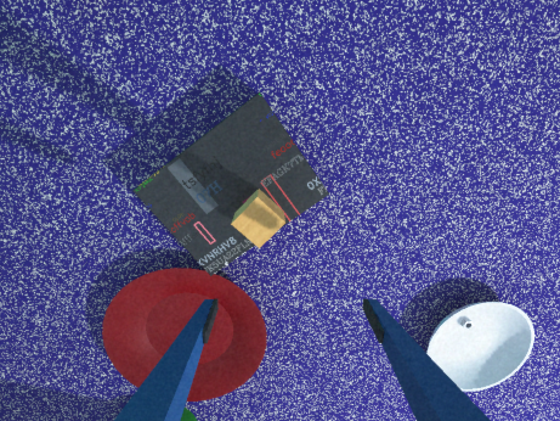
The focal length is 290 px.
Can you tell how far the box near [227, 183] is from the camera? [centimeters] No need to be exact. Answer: About 22 cm.
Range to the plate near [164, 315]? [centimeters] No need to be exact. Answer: Close to 28 cm.
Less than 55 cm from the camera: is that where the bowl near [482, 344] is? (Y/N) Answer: Y
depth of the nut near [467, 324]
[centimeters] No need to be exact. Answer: Approximately 29 cm.
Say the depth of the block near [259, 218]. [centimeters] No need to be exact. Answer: About 20 cm from the camera.
